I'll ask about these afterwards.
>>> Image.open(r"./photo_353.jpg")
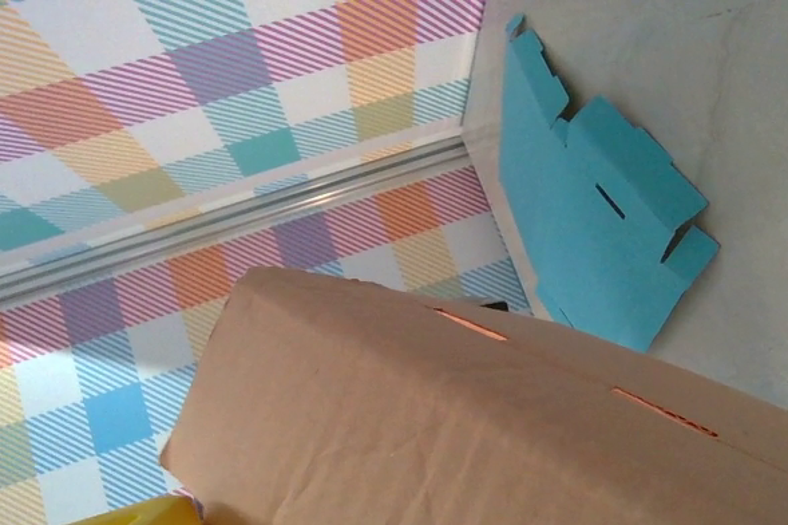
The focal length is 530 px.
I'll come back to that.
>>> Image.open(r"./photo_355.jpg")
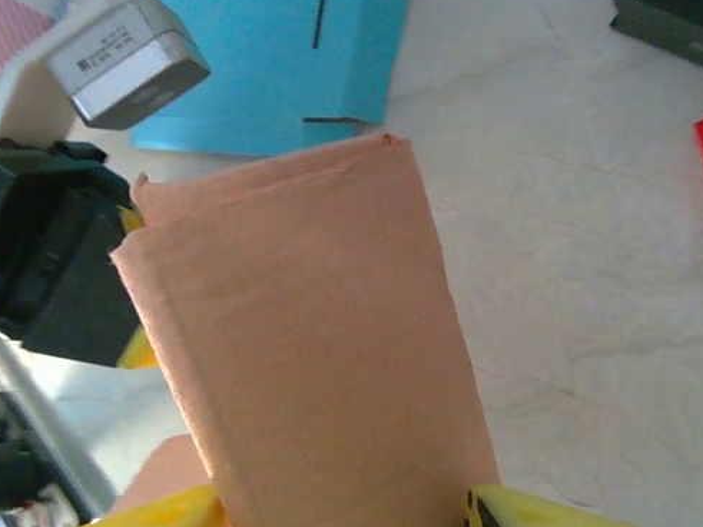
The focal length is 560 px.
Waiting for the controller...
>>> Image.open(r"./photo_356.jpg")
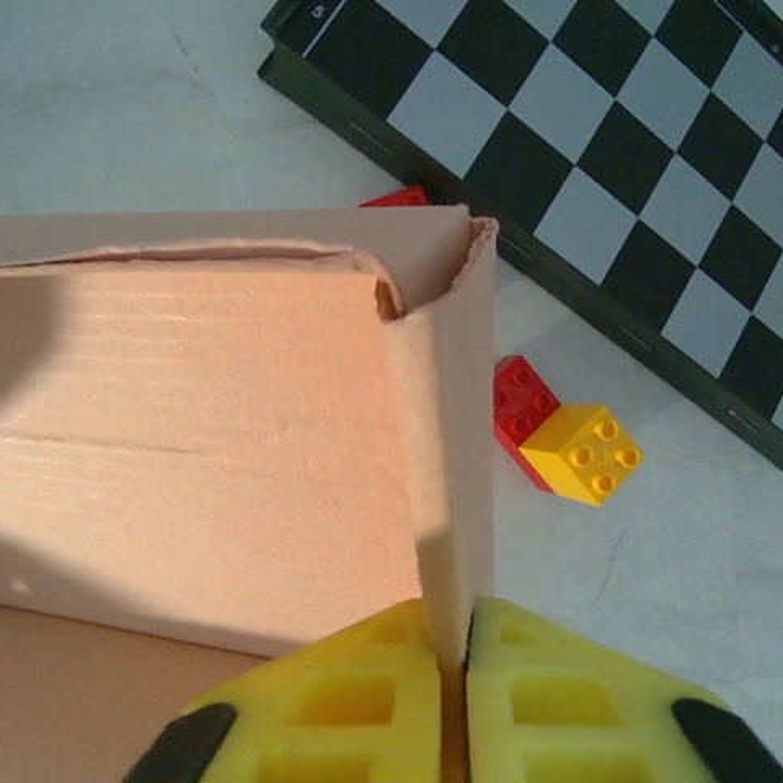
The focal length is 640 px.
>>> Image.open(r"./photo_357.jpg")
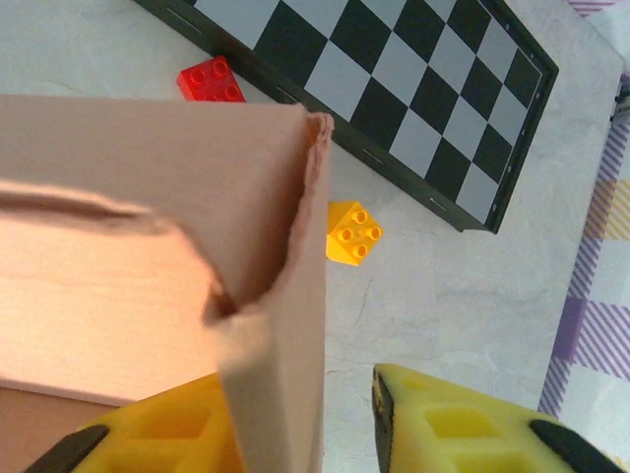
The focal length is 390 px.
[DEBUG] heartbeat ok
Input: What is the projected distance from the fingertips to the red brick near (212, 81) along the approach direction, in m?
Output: 0.196
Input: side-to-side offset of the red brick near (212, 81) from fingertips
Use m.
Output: 0.065 left
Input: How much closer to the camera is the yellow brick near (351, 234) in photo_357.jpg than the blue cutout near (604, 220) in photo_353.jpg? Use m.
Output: 0.176
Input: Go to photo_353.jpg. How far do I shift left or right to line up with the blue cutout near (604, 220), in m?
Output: 0.146 right
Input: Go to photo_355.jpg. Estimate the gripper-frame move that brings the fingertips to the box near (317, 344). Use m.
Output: 0.005 left, 0.029 up, 0.006 forward
